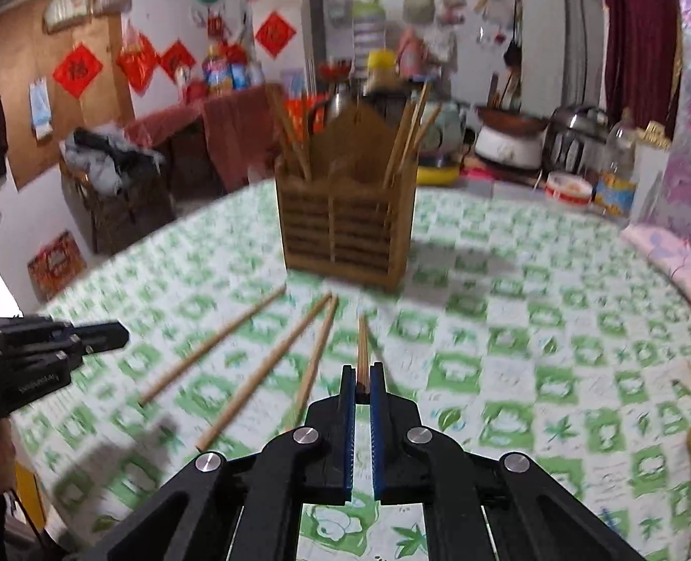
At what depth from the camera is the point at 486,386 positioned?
0.226 m

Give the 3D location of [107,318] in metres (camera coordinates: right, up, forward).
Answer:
(-0.306, -0.044, 0.312)

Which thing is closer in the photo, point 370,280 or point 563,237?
point 370,280

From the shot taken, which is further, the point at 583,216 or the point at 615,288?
the point at 583,216

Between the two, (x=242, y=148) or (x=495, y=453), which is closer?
(x=495, y=453)

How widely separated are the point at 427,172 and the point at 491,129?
0.343 m

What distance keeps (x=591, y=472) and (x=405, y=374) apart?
0.579 feet

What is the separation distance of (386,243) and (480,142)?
77.8 centimetres

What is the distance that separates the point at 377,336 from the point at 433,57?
2379 millimetres

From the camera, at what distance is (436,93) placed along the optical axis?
2.093 meters

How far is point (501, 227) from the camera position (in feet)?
1.608

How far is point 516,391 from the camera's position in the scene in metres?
0.217

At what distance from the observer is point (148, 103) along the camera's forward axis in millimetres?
1869

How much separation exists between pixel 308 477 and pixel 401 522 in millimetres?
128

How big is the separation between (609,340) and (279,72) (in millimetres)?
2756

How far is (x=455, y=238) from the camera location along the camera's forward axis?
456 millimetres

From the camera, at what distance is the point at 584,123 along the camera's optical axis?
0.648 m

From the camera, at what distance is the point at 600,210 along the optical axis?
1.831 feet

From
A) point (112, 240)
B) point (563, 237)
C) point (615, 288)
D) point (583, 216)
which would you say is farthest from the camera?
point (112, 240)

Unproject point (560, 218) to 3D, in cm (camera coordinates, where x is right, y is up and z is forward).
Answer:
(44.2, 13.5, 52.7)

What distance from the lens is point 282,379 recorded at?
24.7cm

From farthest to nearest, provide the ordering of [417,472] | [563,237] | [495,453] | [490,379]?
[563,237], [490,379], [495,453], [417,472]

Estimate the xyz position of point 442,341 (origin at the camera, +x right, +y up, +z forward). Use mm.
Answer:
(90, -56, 274)
